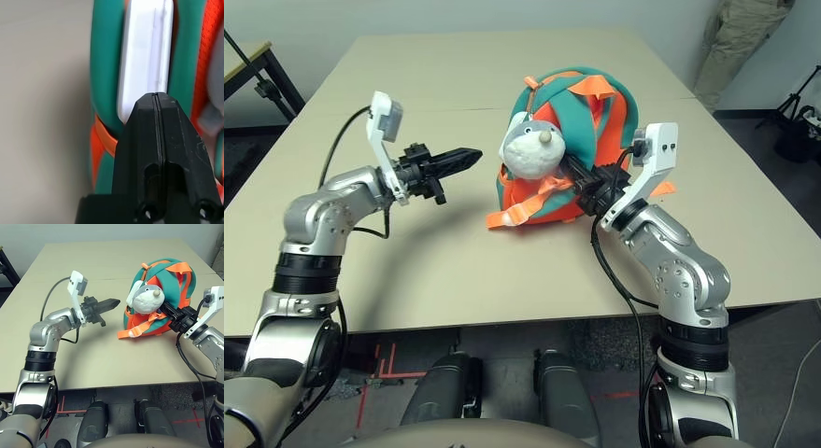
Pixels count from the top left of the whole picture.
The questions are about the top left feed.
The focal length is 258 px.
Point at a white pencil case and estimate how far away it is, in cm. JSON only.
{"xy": [147, 52], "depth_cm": 15.8}
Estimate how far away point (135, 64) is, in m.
0.158
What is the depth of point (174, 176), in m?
0.075
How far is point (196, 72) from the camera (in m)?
0.165
